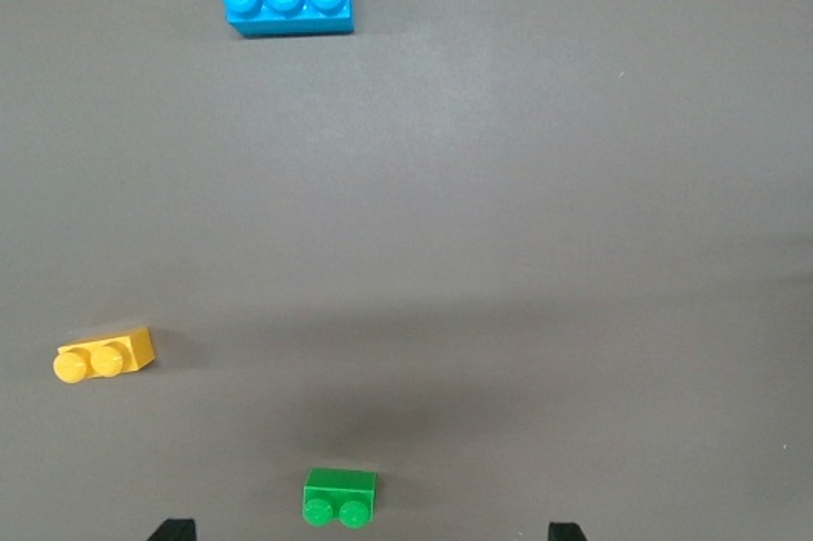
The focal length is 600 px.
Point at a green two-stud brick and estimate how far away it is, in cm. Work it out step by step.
Location: (339, 495)
Edges: (302, 496), (374, 499)
Apparent span = sqrt((374 - 302)^2 + (499 - 496)^2) = 72 px
Physical span: about 6.4 cm
Depth = focal length * physical span / apparent span = 600 * 6.4 / 72 = 53.3 cm
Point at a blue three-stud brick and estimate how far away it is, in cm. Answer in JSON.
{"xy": [287, 5], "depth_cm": 43.8}
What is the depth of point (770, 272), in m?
0.54
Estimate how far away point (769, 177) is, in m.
0.52
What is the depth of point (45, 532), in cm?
57.2
